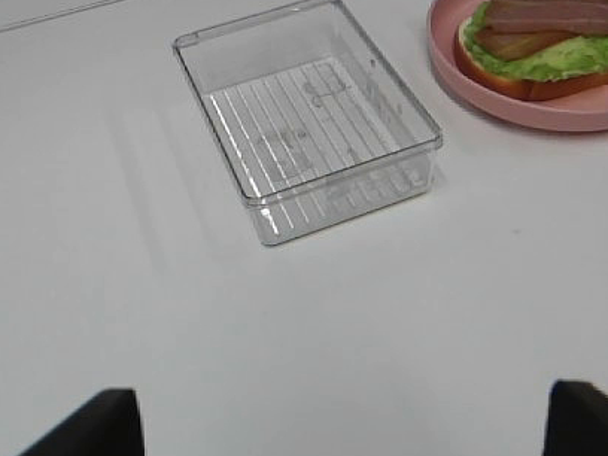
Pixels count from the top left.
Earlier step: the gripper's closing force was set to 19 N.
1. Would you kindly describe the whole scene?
A clear plastic container with a ribbed base sits on a white surface. At the upper right, a pink plate holds bread topped with something leafy and green and reddish-brown slices. Two dark gripper tips show at the bottom corners.
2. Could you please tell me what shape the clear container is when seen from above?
The clear container is rectangular with rounded corners.
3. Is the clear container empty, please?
Yes, the clear container is empty.
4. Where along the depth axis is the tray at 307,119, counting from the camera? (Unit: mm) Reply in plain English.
Close to 554 millimeters.
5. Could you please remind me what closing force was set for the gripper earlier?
The gripper's closing force was set to 19 N.
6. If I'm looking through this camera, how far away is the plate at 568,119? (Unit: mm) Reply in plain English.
I'd estimate 497 millimeters.
